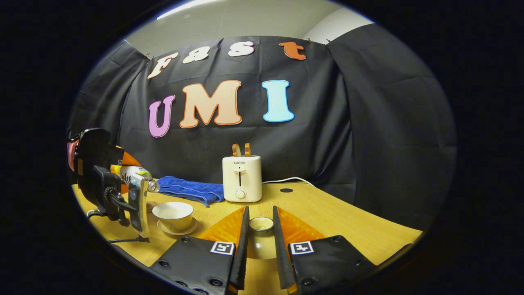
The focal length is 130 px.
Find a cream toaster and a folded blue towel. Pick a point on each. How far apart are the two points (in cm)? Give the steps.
Cream toaster: pixel (241, 178), depth ~ 42.0 cm
Folded blue towel: pixel (188, 190), depth ~ 43.4 cm
Offset in the image plane ~ 23.1 cm
Depth offset = 43.4 - 42.0 = 1.4 cm
Total distance = sqrt(offset in the image plane**2 + depth offset**2) = sqrt(23.1**2 + 1.4**2) = 23.1 cm
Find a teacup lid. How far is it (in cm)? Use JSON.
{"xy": [261, 233], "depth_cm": 9.7}
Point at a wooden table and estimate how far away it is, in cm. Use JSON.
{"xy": [335, 217], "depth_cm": 26.3}
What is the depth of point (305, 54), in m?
0.78
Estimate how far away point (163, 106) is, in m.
0.75
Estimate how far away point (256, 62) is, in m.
0.77
